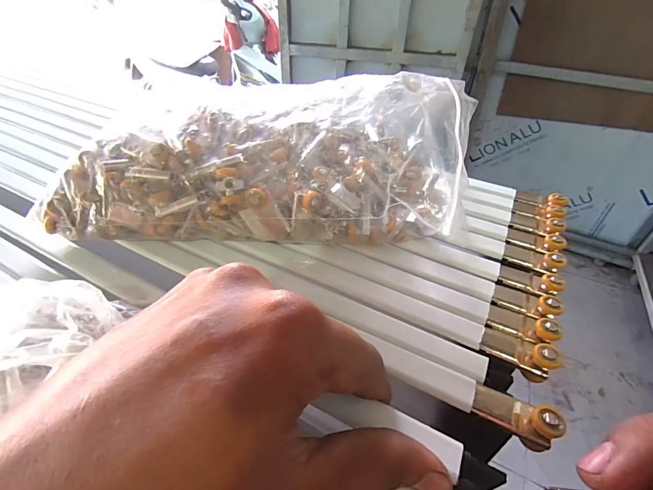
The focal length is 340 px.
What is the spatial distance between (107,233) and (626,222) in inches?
78.30

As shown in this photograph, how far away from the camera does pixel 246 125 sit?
0.21 metres

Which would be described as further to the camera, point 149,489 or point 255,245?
point 255,245

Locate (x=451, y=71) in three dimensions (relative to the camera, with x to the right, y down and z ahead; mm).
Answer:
(466, -646, 1258)

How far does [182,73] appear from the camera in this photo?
2089mm

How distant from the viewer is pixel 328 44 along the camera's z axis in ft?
4.12

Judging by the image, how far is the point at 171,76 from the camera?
200.4 centimetres

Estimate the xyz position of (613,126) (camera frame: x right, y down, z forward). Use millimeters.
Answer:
(1136, -469, 1341)

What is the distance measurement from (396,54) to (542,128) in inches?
29.59

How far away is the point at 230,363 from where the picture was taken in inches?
3.56

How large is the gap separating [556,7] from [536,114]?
1.257 ft

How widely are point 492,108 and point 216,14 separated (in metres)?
1.65

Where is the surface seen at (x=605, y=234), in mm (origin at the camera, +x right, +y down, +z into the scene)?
(1332, -49, 1620)

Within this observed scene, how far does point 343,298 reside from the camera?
19.8 cm

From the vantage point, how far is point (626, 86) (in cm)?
123.0

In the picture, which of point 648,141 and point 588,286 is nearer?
point 648,141

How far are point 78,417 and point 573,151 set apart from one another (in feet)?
6.09

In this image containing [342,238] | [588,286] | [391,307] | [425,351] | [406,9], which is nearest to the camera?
[425,351]

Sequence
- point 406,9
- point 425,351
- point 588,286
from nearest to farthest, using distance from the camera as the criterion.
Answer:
point 425,351 → point 406,9 → point 588,286

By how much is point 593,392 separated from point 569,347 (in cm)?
17.3

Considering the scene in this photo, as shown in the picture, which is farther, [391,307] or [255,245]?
[255,245]

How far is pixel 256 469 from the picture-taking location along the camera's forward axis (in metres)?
0.09

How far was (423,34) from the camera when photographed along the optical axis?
3.849ft
